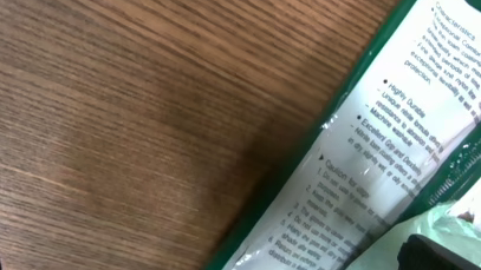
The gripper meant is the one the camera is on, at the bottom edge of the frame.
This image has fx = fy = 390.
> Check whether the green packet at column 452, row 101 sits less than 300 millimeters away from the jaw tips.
yes
